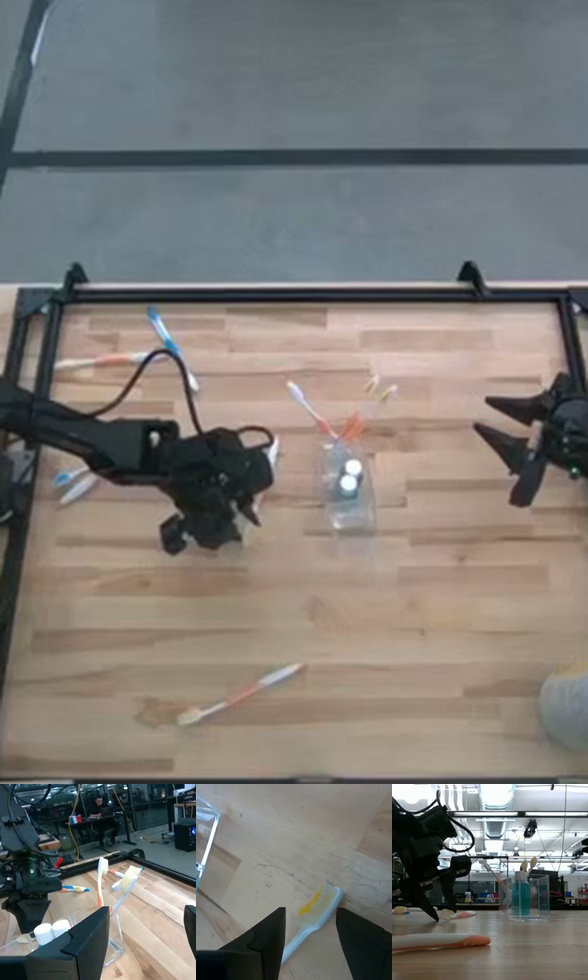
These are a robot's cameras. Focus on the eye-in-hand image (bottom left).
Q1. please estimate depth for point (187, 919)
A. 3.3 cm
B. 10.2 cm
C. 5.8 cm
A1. B.

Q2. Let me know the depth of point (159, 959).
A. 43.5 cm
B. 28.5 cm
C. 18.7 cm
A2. B.

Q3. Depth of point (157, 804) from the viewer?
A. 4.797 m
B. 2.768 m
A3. A.

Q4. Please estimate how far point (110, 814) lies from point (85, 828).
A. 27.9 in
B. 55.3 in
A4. A.

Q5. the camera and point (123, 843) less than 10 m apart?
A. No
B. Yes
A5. B.

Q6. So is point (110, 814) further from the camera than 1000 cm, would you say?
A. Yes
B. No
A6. B.

